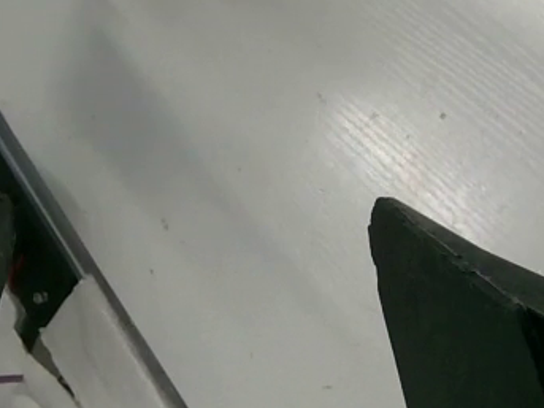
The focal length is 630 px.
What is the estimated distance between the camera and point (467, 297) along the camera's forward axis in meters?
0.098

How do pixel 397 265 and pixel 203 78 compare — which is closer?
pixel 397 265

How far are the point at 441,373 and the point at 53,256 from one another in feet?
1.574

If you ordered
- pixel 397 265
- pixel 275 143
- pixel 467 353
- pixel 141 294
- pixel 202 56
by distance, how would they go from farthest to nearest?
pixel 141 294, pixel 202 56, pixel 275 143, pixel 397 265, pixel 467 353

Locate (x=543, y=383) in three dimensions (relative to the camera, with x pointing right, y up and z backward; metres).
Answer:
(0.031, -0.020, -0.078)

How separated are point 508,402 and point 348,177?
0.972 feet

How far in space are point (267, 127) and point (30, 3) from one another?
0.974 feet

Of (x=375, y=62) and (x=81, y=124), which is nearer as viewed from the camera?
(x=375, y=62)

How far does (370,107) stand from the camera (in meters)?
0.367

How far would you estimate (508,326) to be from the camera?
85 mm

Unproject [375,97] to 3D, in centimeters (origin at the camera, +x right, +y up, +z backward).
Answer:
(5.9, 6.2, -36.5)

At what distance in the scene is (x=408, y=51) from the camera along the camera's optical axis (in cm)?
35.1

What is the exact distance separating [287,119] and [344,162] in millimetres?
48

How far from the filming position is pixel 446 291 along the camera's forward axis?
0.348 feet

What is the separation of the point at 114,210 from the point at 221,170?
117 millimetres

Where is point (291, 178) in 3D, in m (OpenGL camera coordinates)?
(0.012, 0.017, -0.403)

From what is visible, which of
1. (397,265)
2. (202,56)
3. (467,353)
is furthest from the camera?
(202,56)

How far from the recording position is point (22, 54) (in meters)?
0.563

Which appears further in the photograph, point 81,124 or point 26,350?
point 26,350

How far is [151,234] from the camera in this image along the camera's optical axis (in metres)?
0.480

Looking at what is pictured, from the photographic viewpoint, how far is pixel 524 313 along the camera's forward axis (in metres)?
0.085

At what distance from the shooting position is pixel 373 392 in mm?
383

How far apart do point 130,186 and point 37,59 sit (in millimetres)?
171
